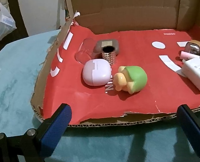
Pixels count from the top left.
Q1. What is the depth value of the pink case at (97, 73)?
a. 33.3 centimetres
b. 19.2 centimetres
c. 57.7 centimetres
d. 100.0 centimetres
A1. b

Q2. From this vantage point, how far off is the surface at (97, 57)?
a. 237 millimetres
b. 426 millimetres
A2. a

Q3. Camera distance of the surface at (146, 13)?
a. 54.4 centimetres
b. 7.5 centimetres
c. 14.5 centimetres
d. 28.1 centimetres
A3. d

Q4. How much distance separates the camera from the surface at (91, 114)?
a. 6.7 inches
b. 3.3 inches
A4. a

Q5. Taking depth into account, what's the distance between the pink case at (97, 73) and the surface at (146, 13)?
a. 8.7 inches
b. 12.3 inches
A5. a

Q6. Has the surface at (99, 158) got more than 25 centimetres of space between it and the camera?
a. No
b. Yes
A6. a

